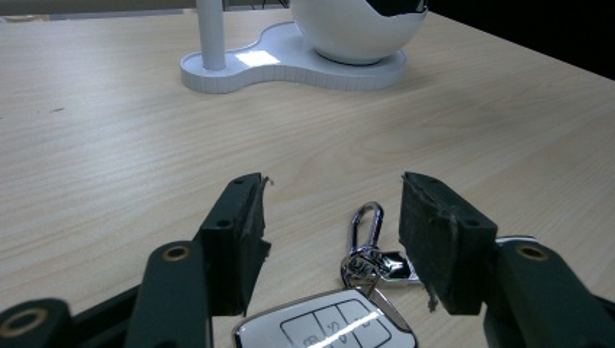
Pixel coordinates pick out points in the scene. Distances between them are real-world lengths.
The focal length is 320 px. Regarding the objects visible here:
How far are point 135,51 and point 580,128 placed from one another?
1.465 feet

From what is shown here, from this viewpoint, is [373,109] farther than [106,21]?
No

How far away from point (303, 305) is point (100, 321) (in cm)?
7.7

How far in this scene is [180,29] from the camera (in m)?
0.368

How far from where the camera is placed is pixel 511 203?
210mm

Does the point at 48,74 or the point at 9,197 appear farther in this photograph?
the point at 48,74

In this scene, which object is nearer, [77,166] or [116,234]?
[116,234]

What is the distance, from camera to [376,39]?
0.278 metres

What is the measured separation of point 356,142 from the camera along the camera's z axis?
0.787ft

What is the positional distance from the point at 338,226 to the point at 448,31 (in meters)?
0.461

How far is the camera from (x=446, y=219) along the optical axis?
0.250 feet

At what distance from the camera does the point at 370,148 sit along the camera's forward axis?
0.237 metres

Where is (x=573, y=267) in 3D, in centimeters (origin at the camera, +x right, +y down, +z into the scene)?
(15.0, 5.3, 17.6)

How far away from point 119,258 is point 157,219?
0.026 meters

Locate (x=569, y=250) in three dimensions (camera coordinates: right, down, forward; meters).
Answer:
(0.155, 0.045, 0.185)

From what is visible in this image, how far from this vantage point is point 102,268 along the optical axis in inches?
5.52

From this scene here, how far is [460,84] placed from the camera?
349mm

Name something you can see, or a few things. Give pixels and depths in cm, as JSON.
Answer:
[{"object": "car key", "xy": [331, 329], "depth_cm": 11.5}]
